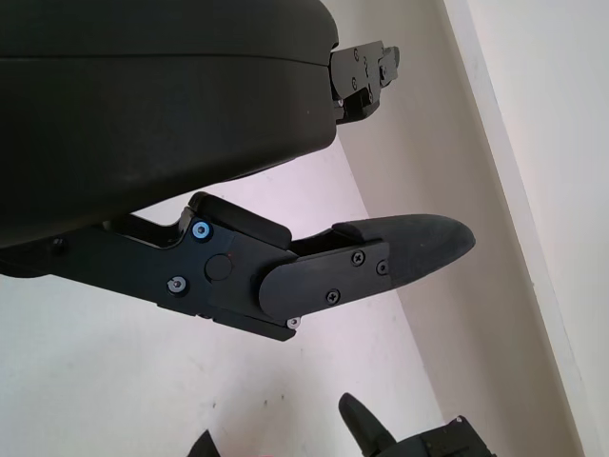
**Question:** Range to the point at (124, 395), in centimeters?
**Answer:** 17.1

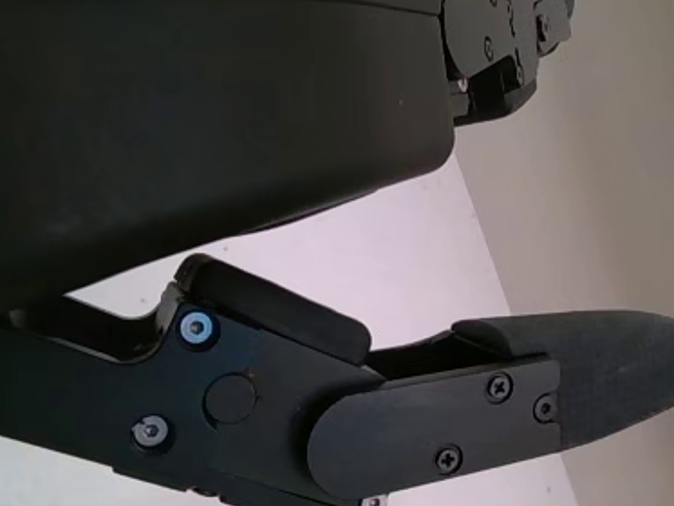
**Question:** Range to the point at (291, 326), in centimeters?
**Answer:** 8.1

